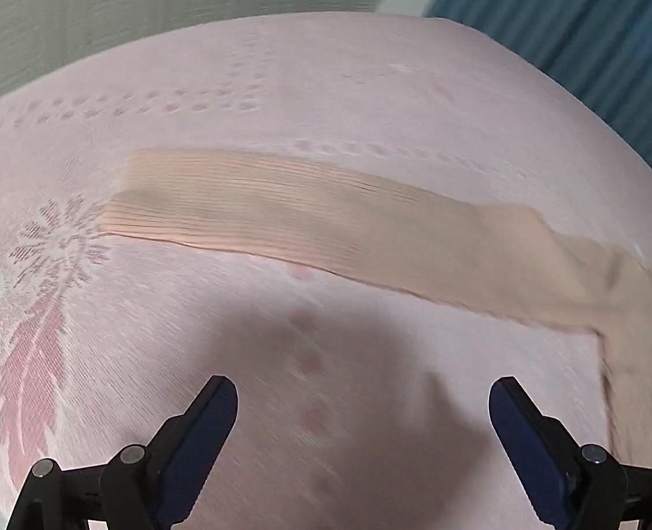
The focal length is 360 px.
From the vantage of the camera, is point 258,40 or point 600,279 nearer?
point 600,279

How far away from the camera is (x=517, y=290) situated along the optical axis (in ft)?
0.735

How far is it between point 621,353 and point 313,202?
26.9 centimetres

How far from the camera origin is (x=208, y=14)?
3.471 ft

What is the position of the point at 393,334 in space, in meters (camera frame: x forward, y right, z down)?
(0.176, 0.034, 0.035)

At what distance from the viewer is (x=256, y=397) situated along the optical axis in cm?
14.0

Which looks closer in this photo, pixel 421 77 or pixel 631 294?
pixel 631 294

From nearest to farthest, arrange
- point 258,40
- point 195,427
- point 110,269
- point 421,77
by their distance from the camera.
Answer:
1. point 195,427
2. point 110,269
3. point 258,40
4. point 421,77

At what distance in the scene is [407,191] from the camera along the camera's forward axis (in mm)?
255

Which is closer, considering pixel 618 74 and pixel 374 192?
pixel 374 192

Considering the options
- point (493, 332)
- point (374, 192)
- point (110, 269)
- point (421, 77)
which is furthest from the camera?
point (421, 77)

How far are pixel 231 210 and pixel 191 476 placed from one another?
0.493ft

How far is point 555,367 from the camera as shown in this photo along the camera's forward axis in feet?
0.622

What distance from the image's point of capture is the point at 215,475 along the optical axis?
0.116m

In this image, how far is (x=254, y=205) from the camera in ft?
0.668

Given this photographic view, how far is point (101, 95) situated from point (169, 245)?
20.2 cm

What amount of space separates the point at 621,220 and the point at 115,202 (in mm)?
595

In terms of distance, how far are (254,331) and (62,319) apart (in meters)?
0.097

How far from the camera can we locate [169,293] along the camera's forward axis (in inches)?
6.20

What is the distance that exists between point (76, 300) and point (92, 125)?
0.161 meters

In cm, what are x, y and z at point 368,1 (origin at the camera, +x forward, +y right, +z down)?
(175.3, 20.9, -163.8)

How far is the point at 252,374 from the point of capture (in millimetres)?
145

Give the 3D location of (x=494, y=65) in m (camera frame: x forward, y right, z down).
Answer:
(0.730, 0.412, -0.520)
